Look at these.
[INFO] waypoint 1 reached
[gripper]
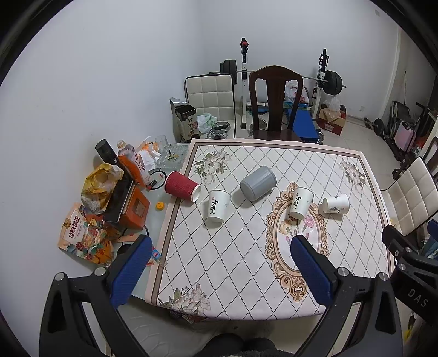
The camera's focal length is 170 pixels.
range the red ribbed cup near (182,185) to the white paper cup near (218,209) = 150 millimetres
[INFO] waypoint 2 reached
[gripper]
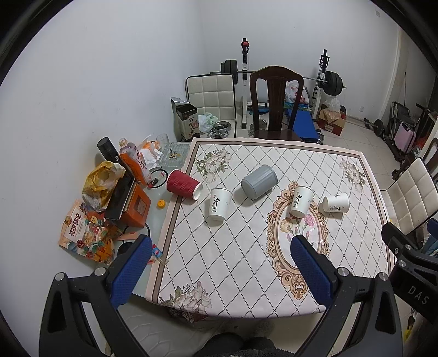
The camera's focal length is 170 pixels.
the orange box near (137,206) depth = 522 millimetres
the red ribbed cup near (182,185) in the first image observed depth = 560 millimetres
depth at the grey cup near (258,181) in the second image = 534 millimetres
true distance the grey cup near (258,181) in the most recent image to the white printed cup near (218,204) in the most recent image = 149 millimetres
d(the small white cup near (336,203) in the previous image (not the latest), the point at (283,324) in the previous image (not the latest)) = 918 millimetres
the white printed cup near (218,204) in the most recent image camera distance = 517 millimetres
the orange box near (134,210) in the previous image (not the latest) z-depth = 509 millimetres
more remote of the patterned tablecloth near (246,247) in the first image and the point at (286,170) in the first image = the point at (286,170) in the first image
